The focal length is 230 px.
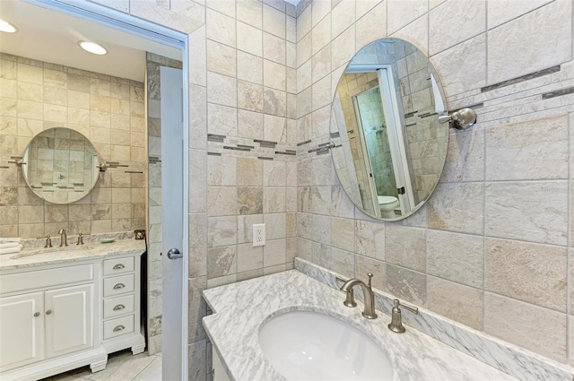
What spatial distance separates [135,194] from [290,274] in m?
1.83

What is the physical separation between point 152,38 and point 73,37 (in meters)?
0.99

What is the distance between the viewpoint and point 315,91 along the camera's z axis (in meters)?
1.26

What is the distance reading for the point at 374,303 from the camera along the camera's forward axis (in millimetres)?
884

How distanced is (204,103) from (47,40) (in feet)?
4.88

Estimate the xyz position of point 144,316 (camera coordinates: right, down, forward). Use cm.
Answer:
(-124, 110, 200)

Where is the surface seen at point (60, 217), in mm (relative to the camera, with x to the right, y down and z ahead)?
(-1910, 227, 1942)

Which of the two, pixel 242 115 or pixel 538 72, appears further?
pixel 242 115

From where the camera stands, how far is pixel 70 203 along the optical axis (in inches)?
78.0

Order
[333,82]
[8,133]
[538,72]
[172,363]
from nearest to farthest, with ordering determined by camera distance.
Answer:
1. [538,72]
2. [333,82]
3. [172,363]
4. [8,133]

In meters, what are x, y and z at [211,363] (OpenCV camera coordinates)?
(-0.37, 0.84, 1.12)

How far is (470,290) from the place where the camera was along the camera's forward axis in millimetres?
666

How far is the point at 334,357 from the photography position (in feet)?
2.80

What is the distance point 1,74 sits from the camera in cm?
176

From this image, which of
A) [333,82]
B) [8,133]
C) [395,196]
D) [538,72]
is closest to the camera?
[538,72]

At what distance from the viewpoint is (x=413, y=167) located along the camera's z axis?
2.68 ft

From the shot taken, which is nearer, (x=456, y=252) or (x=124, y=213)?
(x=456, y=252)

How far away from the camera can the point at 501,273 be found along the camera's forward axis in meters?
0.61

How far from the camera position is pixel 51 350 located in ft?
5.19

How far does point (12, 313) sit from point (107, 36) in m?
1.84

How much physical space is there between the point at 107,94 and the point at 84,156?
607mm

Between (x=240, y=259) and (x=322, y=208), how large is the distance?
1.66 feet

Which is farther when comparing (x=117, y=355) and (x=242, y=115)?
(x=117, y=355)
